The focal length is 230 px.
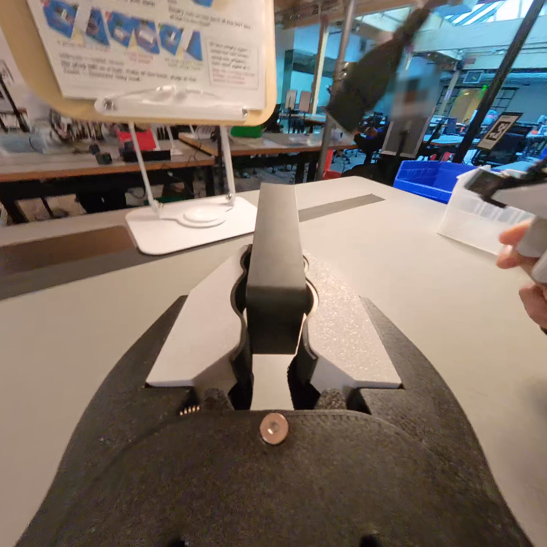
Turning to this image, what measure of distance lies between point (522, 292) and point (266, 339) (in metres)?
0.235

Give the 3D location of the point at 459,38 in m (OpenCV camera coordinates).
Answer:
(3.902, -4.910, 4.802)

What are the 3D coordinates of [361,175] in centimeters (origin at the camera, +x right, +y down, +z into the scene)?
(87.0, -97.8, 228.0)

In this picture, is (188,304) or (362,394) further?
(188,304)

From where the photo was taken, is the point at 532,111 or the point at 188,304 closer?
the point at 188,304

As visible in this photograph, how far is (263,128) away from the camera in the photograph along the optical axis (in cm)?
212.5

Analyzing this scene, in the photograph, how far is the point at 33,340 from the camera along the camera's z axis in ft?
0.657

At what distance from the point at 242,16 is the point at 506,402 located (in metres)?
0.554

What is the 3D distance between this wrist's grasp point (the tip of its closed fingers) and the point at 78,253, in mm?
300

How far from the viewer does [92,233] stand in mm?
347

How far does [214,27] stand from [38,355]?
1.477 feet

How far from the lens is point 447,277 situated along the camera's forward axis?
0.324 m

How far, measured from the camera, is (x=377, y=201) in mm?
568

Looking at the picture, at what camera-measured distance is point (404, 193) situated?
638mm

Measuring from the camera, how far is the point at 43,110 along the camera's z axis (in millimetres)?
1393

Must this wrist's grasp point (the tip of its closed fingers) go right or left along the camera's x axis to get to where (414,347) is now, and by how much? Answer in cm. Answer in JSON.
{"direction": "right", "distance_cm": 4.5}

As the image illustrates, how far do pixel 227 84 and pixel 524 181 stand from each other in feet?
1.308

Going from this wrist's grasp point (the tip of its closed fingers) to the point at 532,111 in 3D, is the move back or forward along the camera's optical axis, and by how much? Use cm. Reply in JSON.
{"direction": "forward", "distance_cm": 451.5}

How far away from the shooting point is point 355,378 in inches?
2.53

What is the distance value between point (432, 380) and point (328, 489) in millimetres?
42

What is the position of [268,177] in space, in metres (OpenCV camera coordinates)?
(-0.079, -1.616, 3.868)

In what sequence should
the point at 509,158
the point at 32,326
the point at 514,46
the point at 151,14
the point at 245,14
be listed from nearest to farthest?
1. the point at 32,326
2. the point at 151,14
3. the point at 245,14
4. the point at 514,46
5. the point at 509,158

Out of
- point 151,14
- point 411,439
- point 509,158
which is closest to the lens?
point 411,439

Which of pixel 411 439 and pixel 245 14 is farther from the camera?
pixel 245 14

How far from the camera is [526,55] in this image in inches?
172.90

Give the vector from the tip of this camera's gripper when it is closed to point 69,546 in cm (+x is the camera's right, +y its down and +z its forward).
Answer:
(-3.3, 5.9, -11.6)

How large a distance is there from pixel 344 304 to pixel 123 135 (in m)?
1.940
